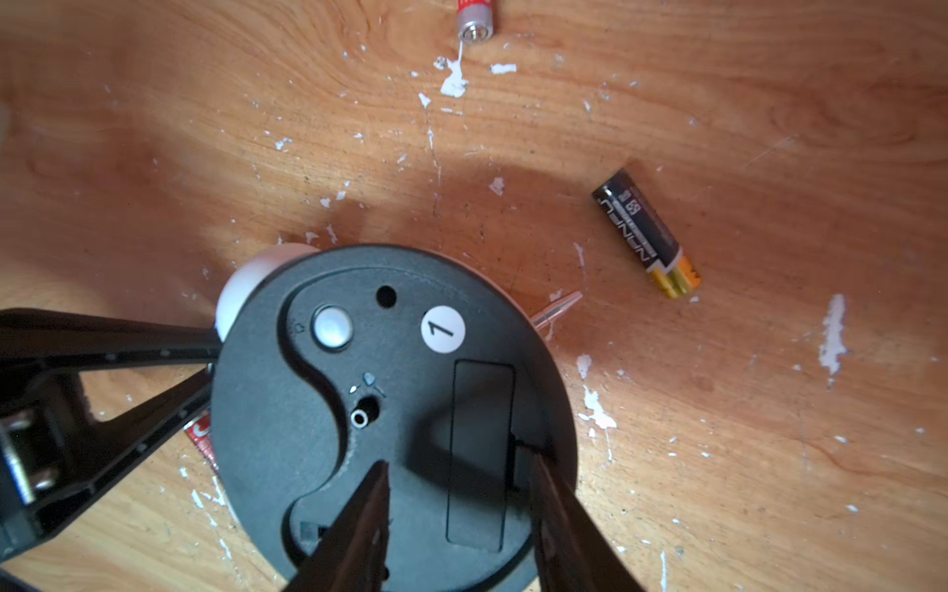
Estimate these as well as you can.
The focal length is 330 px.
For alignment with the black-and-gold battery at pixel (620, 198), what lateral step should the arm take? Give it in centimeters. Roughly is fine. Right 6 centimeters
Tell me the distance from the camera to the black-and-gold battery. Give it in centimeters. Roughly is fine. 12 centimeters
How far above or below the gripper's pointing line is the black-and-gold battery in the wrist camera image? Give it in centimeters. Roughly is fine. Up 6 centimeters
